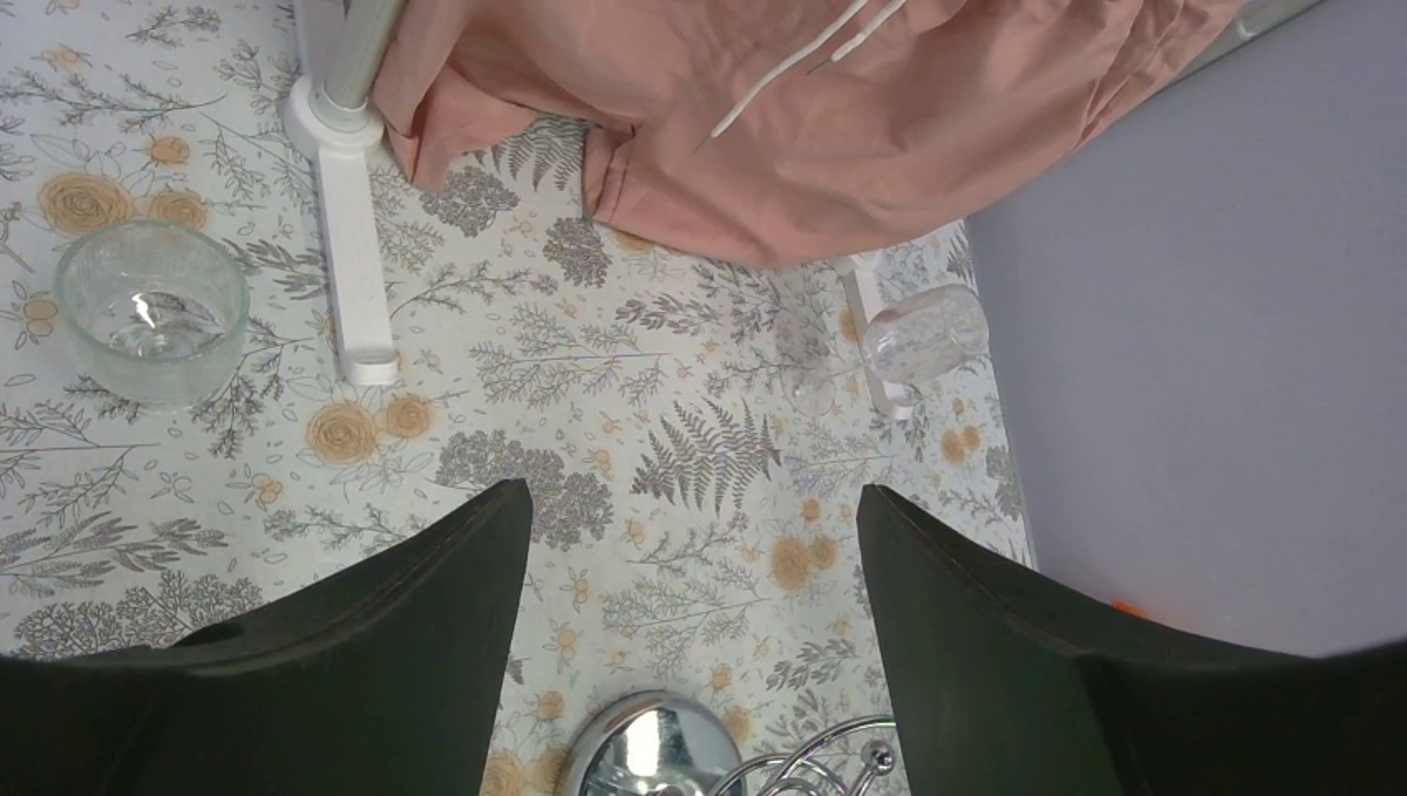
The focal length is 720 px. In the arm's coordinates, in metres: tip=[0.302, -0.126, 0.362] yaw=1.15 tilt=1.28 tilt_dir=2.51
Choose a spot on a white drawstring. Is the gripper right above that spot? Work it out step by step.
White drawstring: at (818, 42)
Where the gripper would land: (364, 599)
Offset right in the picture ≈ 0.152 m
Offset up in the picture ≈ 0.305 m
Picture right, in the arm's axes = (cos(yaw), sin(yaw)) = (cos(1.15), sin(1.15)) = (0.408, 0.913)
Picture up, in the arm's axes = (-sin(yaw), cos(yaw)) = (-0.913, 0.408)
Move = offset right × picture right + offset up × picture up = 0.152 × (0.408, 0.913) + 0.305 × (-0.913, 0.408) = (-0.216, 0.263) m
New position = tip + move = (0.302, -0.126) + (-0.216, 0.263) = (0.086, 0.137) m
Distance to move = √((-0.216)² + 0.263²) = 0.340 m
Lined up (within 0.02 m)? 0.340 ≥ 0.02, so no
